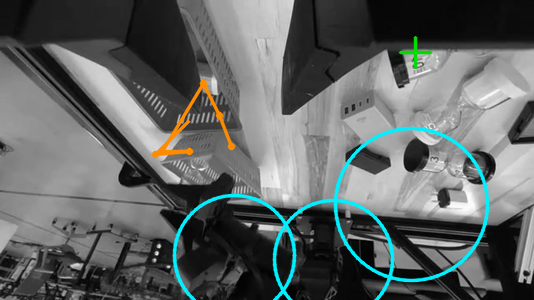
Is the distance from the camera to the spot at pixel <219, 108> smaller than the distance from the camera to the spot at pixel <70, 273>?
yes

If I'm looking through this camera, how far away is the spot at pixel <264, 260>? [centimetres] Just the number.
34.0

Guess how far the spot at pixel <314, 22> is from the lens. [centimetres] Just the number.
6.1

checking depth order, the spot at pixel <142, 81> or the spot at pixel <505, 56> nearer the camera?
spot at pixel <142, 81>

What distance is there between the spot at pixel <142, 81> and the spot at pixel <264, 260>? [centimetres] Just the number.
31.0

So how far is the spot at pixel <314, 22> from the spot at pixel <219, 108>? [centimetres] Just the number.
29.1

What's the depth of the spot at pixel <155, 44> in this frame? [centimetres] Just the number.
7.0

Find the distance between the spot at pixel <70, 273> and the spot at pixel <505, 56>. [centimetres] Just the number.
607.6

